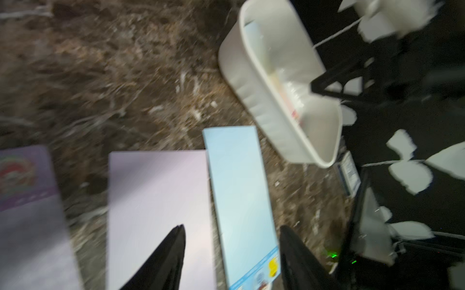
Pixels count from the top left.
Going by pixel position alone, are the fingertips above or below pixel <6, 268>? The fingertips appear above pixel <6, 268> in the photo.
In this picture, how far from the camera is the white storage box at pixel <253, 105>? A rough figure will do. Around 24 centimeters.
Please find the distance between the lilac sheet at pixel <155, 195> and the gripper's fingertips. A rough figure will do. The fingertips are 9 centimeters from the lilac sheet at pixel <155, 195>.
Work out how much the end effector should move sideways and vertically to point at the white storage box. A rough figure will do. Translate 4 centimeters to the right and 2 centimeters up.
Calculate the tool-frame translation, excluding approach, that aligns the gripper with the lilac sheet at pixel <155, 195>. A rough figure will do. The in-plane displacement from the gripper axis to the lilac sheet at pixel <155, 195> amounts to 7 centimeters to the left and 3 centimeters down.
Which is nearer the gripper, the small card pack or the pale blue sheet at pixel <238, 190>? That's the pale blue sheet.
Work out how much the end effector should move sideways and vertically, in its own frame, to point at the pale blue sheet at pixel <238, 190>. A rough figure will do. Aligning the claw with the pale blue sheet at pixel <238, 190> in the gripper's own frame takes 1 centimeter to the right and 7 centimeters down.
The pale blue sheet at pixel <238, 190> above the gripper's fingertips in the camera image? Yes.
